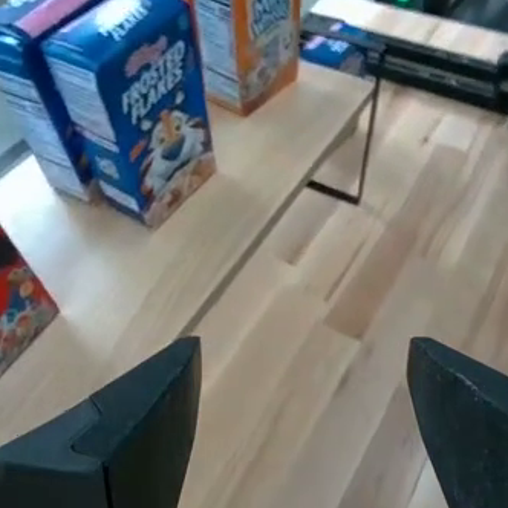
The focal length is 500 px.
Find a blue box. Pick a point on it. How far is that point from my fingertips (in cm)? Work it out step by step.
Where the fingertips would meet: pixel (312, 361), depth: about 11.0 cm
Blue box: pixel (121, 55), depth: about 24.7 cm
Ahead = object depth - fingertip depth = 24.7 - 11.0 = 13.7 cm
Right of the fingertips: about -8.2 cm
Down from the fingertips: about -12.9 cm
Straight-line distance = sqrt(ahead^2 + right^2 + down^2) = sqrt(13.7^2 + (-8.2)^2 + (-12.9)^2) = 20.5 cm
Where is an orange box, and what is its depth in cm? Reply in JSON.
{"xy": [248, 23], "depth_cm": 34.1}
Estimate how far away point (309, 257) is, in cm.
50.0
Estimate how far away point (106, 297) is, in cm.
30.3
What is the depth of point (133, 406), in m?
0.07
